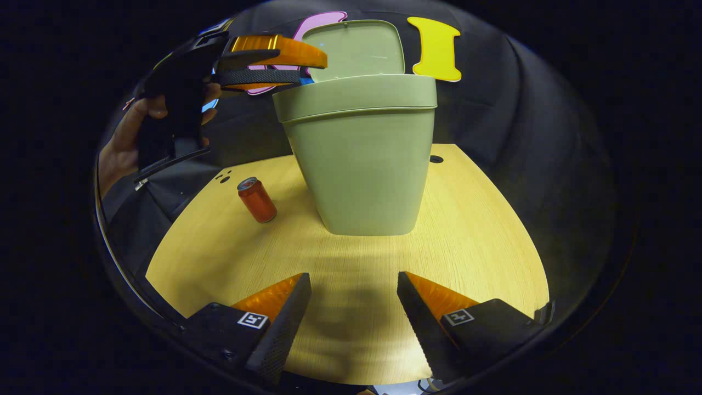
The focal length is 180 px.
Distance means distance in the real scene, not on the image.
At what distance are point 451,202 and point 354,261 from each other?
0.253 metres

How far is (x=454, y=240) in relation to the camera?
0.276 m

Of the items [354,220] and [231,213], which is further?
[231,213]

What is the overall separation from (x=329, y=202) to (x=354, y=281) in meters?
0.149

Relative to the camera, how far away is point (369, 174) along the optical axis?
22.2 cm

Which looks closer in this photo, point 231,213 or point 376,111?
point 376,111

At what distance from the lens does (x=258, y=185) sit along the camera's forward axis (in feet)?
1.123

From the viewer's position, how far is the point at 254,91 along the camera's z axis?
1.262 feet

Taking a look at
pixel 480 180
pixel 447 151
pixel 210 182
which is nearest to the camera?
pixel 480 180

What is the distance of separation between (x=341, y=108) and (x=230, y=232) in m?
0.430

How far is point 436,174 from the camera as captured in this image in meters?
0.437

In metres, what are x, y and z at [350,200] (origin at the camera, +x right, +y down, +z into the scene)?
(-0.001, -0.003, 0.262)

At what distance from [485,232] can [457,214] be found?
0.252 feet

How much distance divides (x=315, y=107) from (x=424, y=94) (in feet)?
0.386

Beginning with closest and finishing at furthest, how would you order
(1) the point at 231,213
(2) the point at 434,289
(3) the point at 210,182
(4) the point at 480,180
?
(2) the point at 434,289 < (4) the point at 480,180 < (1) the point at 231,213 < (3) the point at 210,182

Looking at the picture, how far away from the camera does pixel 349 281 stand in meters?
0.255

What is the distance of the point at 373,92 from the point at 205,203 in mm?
716

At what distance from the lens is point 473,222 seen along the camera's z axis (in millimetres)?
295

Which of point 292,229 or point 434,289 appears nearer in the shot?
point 434,289

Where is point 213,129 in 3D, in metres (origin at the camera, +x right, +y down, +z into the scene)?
(-0.553, -0.335, 0.487)

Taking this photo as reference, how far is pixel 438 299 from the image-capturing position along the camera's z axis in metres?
0.091

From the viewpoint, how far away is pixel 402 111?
0.155m

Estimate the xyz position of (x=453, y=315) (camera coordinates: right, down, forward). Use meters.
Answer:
(0.055, 0.069, 0.064)
